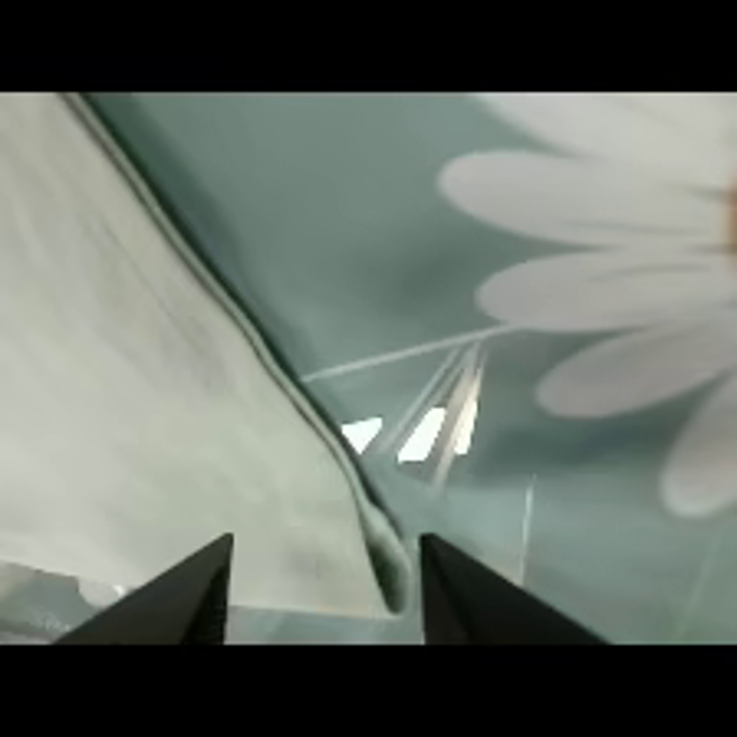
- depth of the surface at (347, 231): 0.15 metres
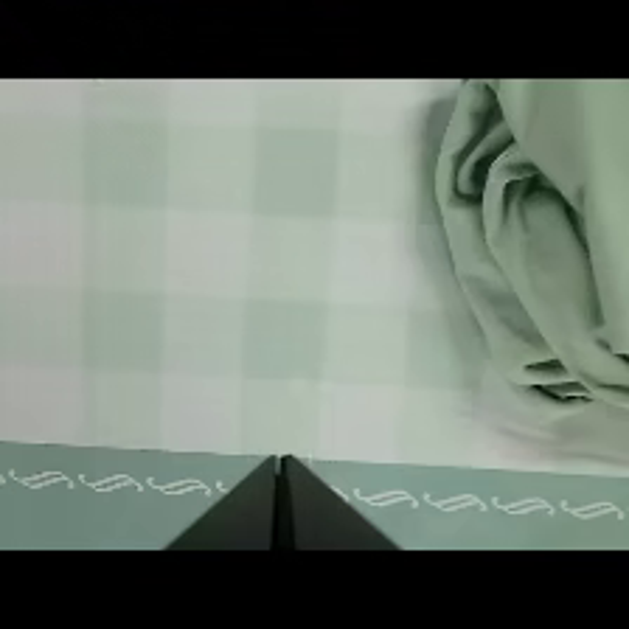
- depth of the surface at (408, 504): 0.34 metres
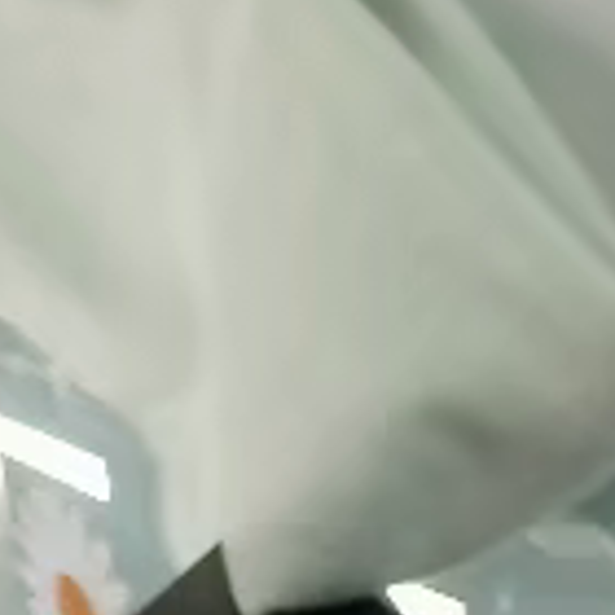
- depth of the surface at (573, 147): 0.19 metres
